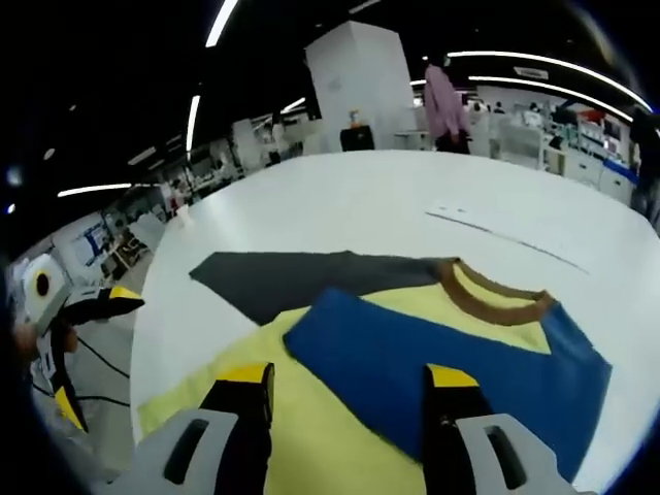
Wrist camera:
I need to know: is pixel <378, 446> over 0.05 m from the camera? Yes.
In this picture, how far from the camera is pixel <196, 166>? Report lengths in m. The depth is 3.769 m.
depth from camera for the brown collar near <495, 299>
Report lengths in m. It's about 0.173 m away.
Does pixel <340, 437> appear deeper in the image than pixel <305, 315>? No.
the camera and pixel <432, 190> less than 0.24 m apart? No.
